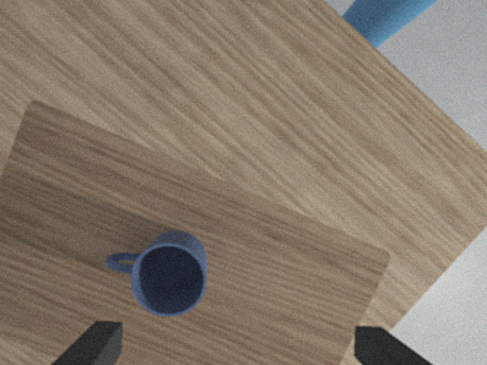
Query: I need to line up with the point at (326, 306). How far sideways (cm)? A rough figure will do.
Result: right 14
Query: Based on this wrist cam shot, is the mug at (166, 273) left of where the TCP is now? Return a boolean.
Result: true
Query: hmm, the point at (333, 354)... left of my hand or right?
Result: right
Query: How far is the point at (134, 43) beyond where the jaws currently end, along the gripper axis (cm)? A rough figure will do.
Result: 35
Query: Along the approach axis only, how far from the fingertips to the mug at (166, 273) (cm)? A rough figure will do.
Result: 36
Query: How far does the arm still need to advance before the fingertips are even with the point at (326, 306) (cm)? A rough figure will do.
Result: 37
